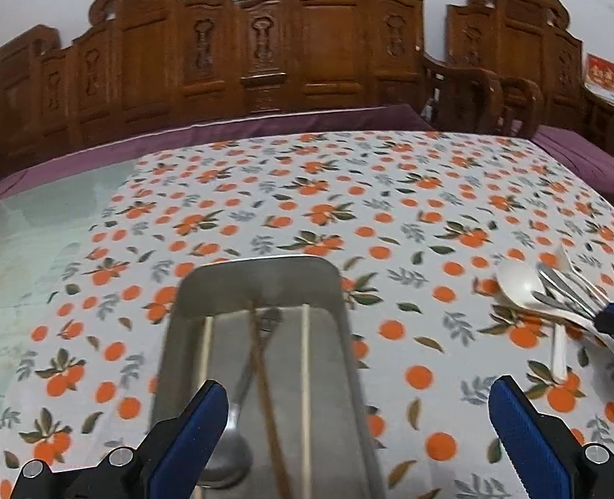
**Question:** Depth estimate for the metal spoon at pixel (x=231, y=447), please.
**Answer:** 19.7 cm

**Question:** Is the brown chopstick at pixel (x=268, y=411) nearer the camera than the metal tray at pixel (x=343, y=349), or is it the reverse?
**Answer:** The brown chopstick

**Question:** Could you estimate how far pixel (x=476, y=42) is from the camera?
**Answer:** 112.6 cm

**Question:** From this vantage point, how far off is pixel (x=410, y=127)?
**Answer:** 105.1 cm

**Question:** Depth to pixel (x=414, y=64), please.
**Answer:** 116.4 cm

